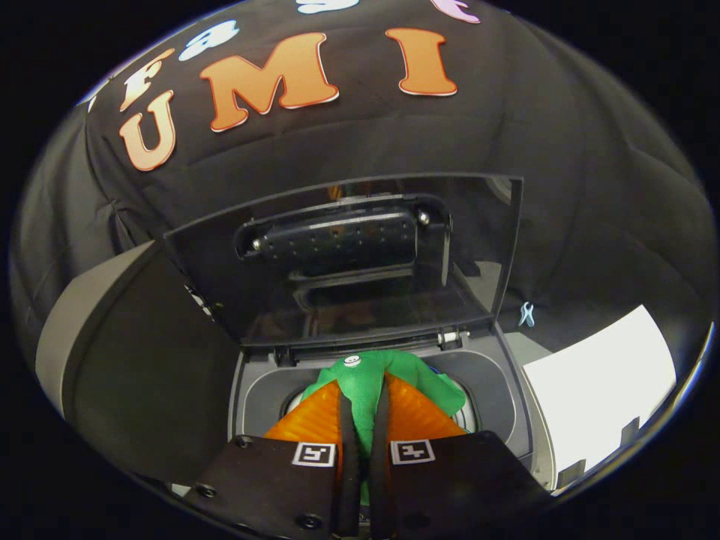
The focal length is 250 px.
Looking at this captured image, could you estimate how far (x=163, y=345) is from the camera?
0.212 m

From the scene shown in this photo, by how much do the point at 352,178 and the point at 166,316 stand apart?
24.04 inches

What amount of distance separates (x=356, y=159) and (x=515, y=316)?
3.458ft

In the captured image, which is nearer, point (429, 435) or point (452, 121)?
point (429, 435)

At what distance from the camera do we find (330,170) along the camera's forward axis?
0.649 metres

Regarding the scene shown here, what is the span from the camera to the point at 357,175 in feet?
2.167

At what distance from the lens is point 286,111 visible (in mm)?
514

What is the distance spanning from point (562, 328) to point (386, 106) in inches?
49.38

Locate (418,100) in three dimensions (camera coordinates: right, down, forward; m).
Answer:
(0.153, -0.530, 0.494)

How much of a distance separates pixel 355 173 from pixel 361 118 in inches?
7.45

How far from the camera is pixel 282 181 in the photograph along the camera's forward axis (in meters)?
0.669

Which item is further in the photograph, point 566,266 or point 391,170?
point 566,266

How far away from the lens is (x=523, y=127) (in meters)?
0.498

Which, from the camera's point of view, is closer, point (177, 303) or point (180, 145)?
point (177, 303)

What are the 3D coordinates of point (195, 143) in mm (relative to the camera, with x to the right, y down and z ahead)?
(-519, -465, 540)

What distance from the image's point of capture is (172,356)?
21.8cm

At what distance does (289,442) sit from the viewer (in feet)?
0.202
